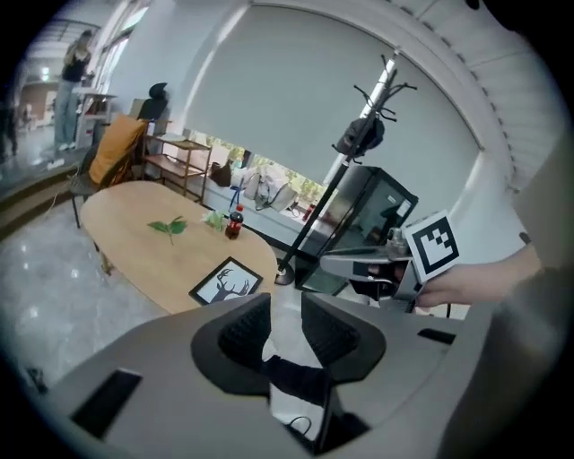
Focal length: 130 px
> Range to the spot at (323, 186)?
Looks like 146.2 centimetres.
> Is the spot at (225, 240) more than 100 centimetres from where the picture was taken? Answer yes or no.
No
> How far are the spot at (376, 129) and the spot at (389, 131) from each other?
Around 74.2 centimetres.
